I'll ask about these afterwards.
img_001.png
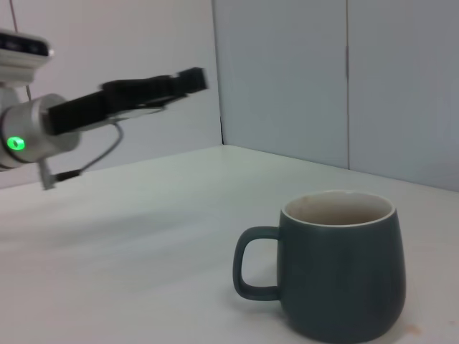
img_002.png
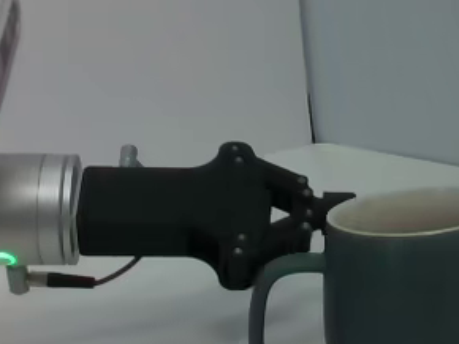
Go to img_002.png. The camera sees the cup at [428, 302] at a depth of 38.5 cm.
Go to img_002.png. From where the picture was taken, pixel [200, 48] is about 100.4 cm away.
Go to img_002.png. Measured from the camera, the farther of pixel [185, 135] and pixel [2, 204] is pixel [185, 135].
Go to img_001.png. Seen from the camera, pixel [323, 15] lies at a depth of 72.2 cm.
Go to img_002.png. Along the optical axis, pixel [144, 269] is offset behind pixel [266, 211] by 19.7 cm.
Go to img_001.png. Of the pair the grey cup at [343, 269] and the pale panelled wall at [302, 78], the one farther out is the pale panelled wall.
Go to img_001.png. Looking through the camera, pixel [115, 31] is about 89.1 cm away.
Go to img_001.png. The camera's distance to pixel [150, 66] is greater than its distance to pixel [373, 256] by 65.7 cm.
